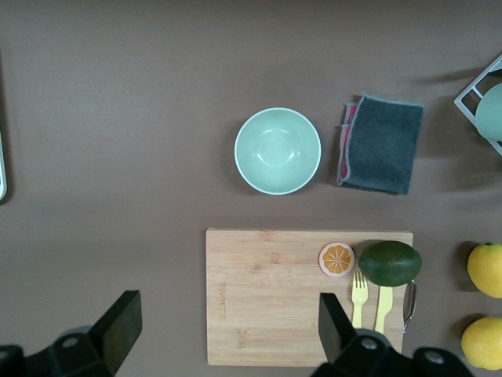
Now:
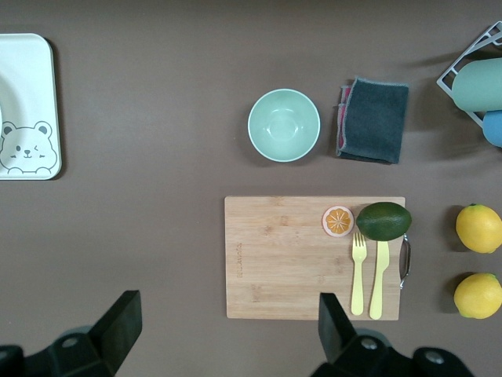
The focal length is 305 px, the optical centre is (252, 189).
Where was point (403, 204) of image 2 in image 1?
[411, 242]
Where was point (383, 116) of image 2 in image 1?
[392, 141]
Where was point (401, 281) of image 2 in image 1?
[405, 324]
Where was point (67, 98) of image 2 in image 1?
[11, 107]
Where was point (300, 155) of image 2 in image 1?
[296, 187]
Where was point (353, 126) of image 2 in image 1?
[358, 151]
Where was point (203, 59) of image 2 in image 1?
[181, 65]
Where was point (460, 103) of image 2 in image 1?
[485, 131]
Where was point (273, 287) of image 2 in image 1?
[261, 332]
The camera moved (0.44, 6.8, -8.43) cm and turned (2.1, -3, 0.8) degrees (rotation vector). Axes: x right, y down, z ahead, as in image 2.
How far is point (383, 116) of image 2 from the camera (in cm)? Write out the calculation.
Same point in image 1: (392, 141)
Lens distortion: small
Corrected for the turn = (392, 141) rotated by (-2.1, 3, -0.8) degrees = (410, 149)
Disparity in y = 149 - 116 = 33 px
Pixels from centre = 149 - 189 = -40 px
Depth = (focal length * move down - pixels from centre * move ahead) / disparity = (305 * 6.8 - (-40) * (-8.43)) / 33 = (2074 - 337.2) / 33 = 1736.8 / 33 = 52.6 cm
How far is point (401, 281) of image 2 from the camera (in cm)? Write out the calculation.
Same point in image 1: (405, 324)
Lens distortion: small
Corrected for the turn = (405, 324) rotated by (-2.1, 3, -0.8) degrees = (431, 339)
Disparity in y = 339 - 281 = 58 px
Pixels from centre = 339 - 189 = 150 px
Depth = (focal length * move down - pixels from centre * move ahead) / disparity = (305 * 6.8 - 150 * (-8.43)) / 58 = (2074 - (-1264.5)) / 58 = 3338.5 / 58 = 57.6 cm
